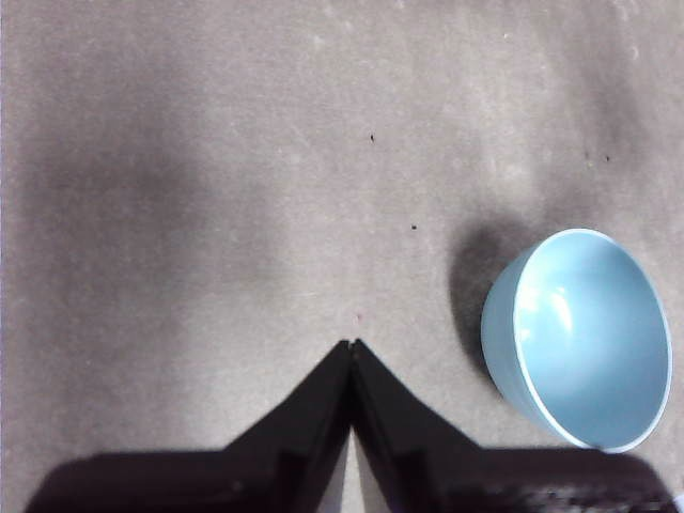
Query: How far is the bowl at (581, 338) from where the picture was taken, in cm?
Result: Approximately 31.7 cm.
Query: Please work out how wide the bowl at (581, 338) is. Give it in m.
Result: About 0.114 m, judging by the image.
